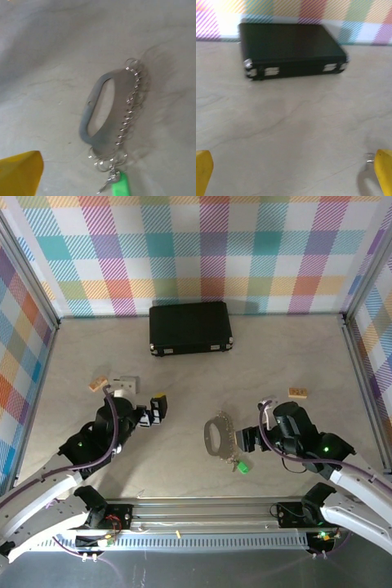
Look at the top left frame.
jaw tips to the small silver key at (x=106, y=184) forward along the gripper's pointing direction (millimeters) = 81
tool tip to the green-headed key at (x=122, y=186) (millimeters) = 151
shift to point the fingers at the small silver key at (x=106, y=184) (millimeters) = left by 19, then down by 137
